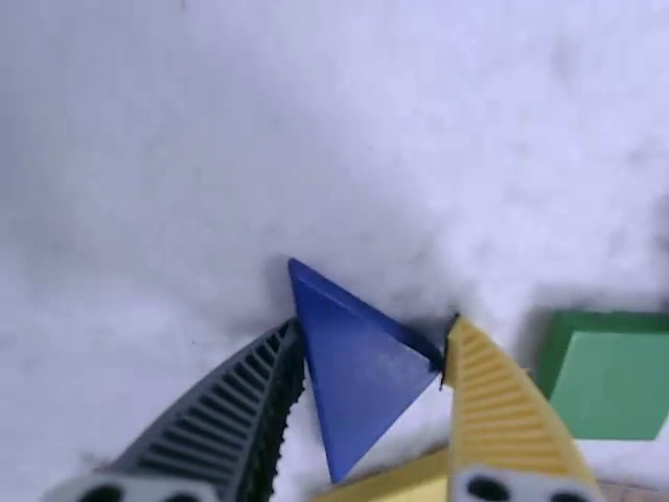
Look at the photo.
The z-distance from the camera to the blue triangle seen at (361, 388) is 4.7 in.
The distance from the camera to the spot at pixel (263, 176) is 4.0 in.
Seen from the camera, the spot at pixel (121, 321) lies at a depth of 4.6 in.
